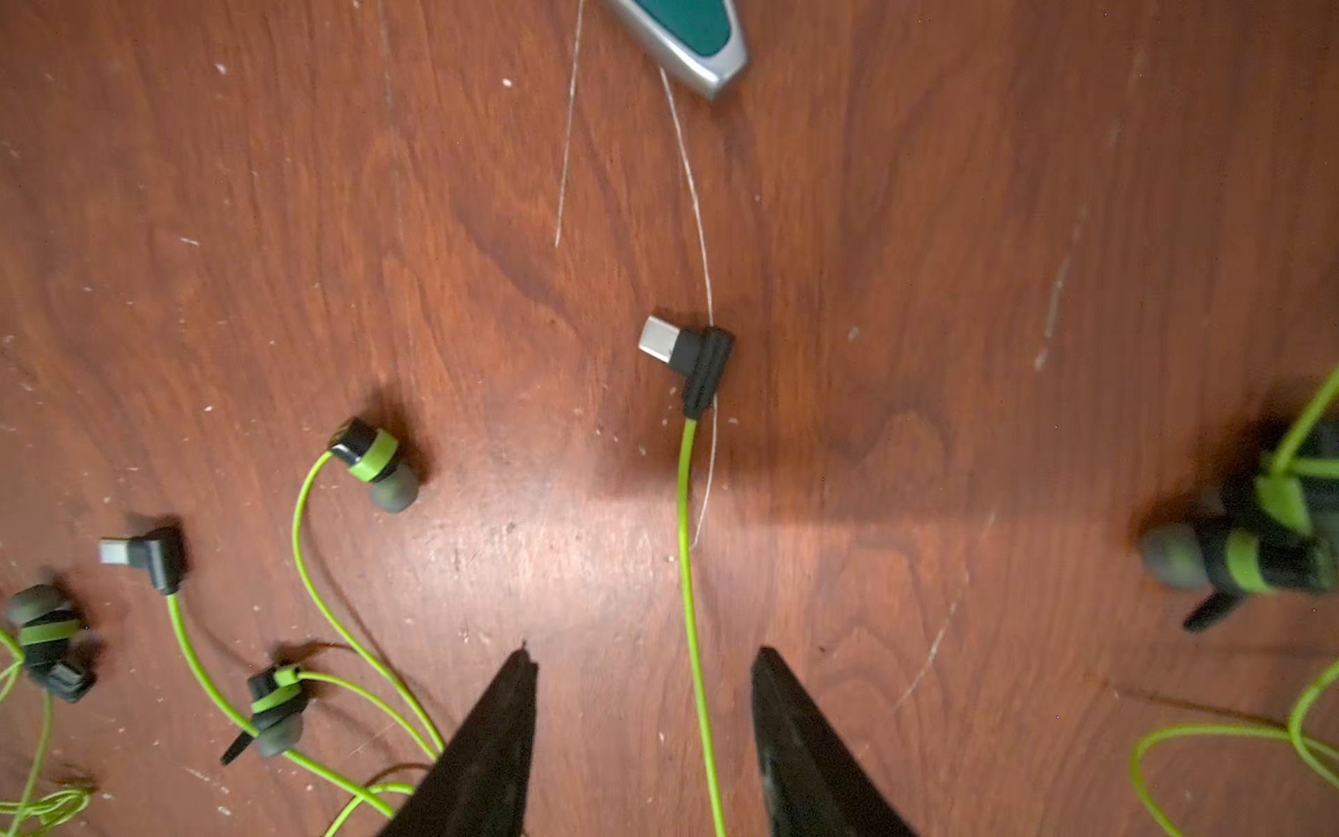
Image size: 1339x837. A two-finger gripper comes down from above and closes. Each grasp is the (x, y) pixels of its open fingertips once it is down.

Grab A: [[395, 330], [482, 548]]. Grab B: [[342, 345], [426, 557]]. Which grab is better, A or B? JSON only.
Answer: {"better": "B", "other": "misses"}

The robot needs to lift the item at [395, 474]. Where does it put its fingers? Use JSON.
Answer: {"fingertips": [[340, 479], [438, 433]]}

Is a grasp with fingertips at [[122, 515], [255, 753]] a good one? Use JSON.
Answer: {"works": true}

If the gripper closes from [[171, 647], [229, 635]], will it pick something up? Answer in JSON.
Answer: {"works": true}

